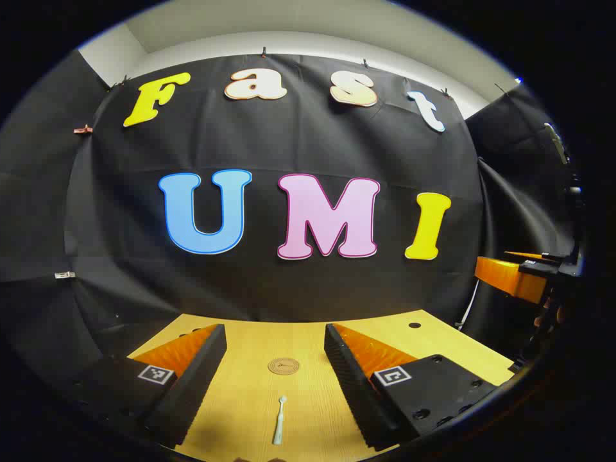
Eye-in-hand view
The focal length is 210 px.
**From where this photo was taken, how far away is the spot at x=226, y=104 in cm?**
60.8

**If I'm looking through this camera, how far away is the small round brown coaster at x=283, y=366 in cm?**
46.8

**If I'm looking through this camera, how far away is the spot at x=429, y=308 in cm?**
82.3

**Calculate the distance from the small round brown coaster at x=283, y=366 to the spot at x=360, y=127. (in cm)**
95.8

